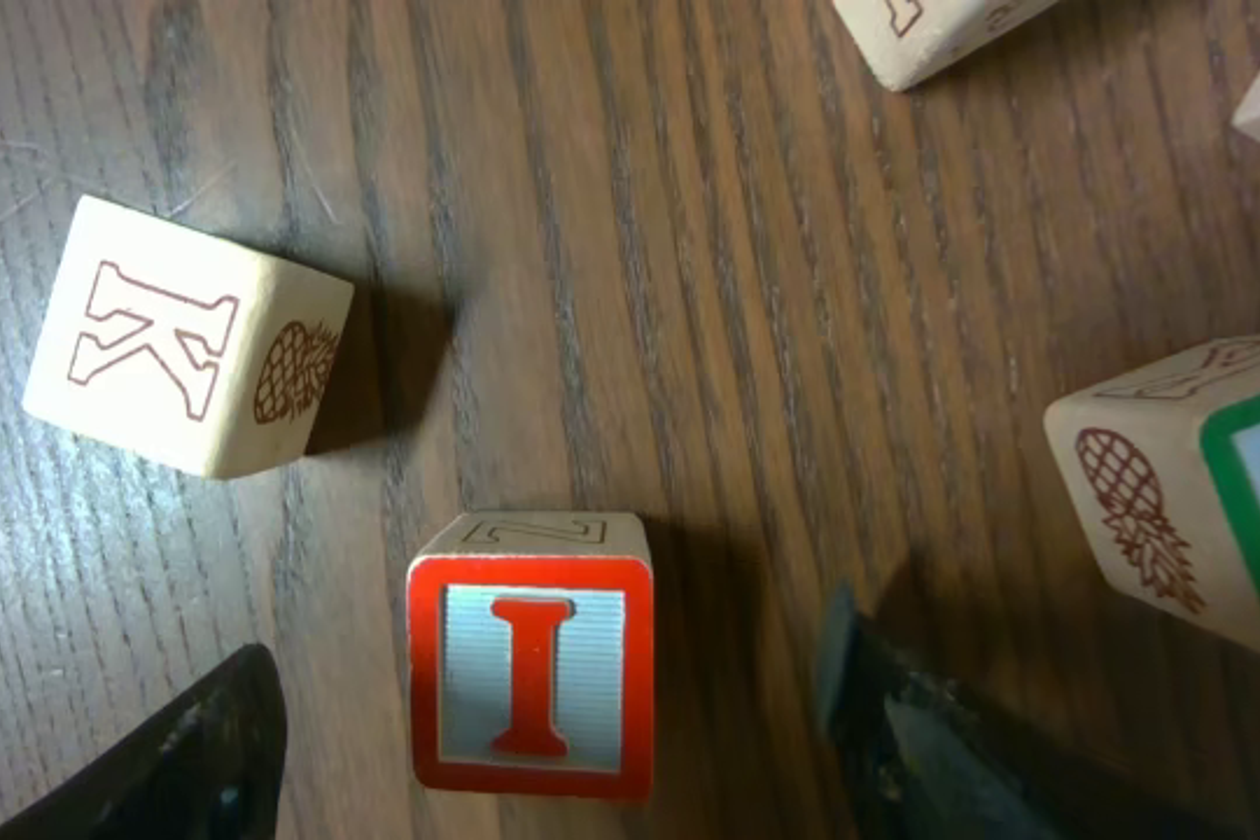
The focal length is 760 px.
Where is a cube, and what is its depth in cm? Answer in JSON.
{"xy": [1167, 439], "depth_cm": 8.7}
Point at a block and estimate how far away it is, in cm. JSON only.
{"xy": [192, 325], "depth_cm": 9.3}
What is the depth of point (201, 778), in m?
0.071
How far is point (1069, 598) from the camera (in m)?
0.113
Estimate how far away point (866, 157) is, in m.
0.112
